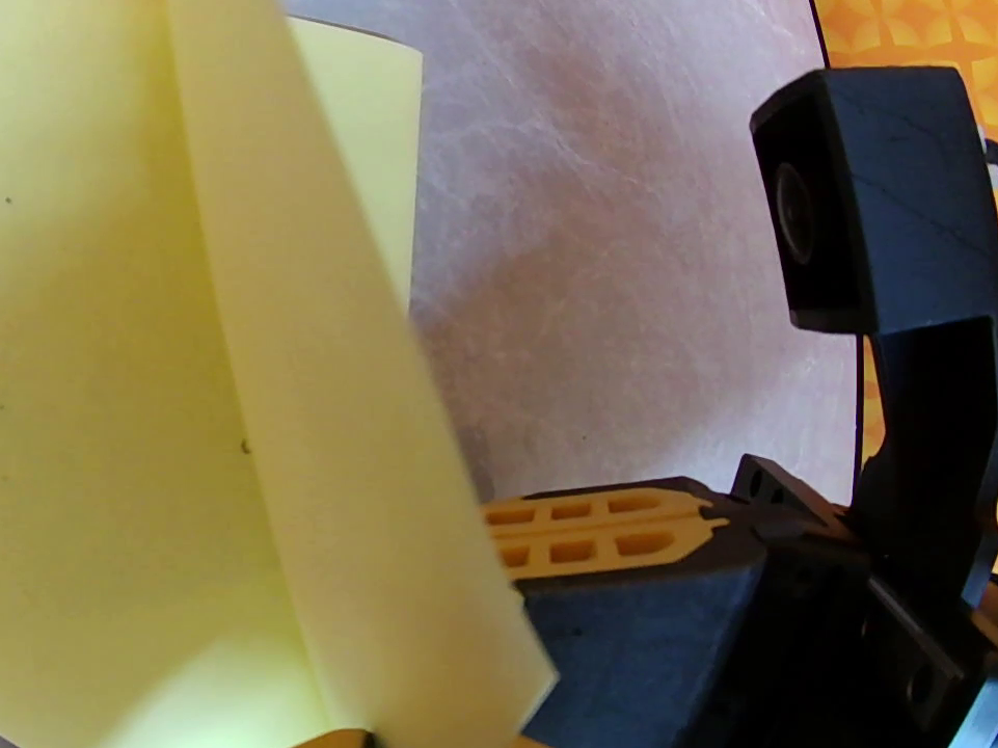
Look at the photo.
**Tell me the gap between the fingertips and the yellow paper at column 424, row 650. [inches] Format: JSON**
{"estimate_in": 0.7}

